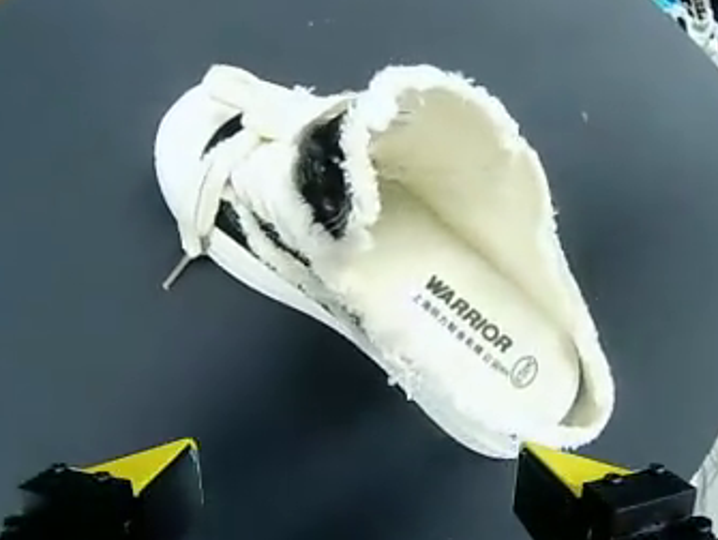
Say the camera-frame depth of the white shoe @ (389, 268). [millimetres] 214 millimetres
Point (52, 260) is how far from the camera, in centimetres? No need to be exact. 21 centimetres
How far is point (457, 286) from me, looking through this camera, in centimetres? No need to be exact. 21 centimetres
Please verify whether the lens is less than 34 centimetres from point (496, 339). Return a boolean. True
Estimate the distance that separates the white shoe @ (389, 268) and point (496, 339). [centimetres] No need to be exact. 6 centimetres
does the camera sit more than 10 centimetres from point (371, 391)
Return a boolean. True
